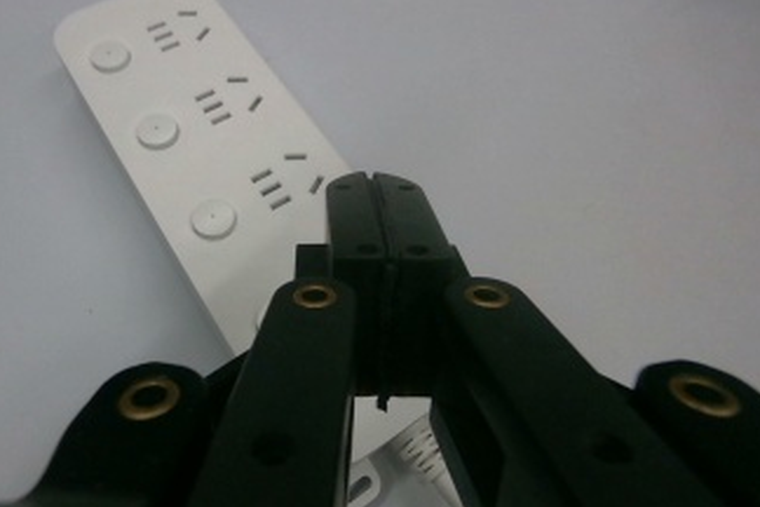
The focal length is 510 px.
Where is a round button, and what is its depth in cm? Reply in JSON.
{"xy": [214, 217], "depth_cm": 17.0}
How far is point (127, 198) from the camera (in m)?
0.208
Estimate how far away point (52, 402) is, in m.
0.171
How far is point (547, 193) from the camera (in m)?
0.222
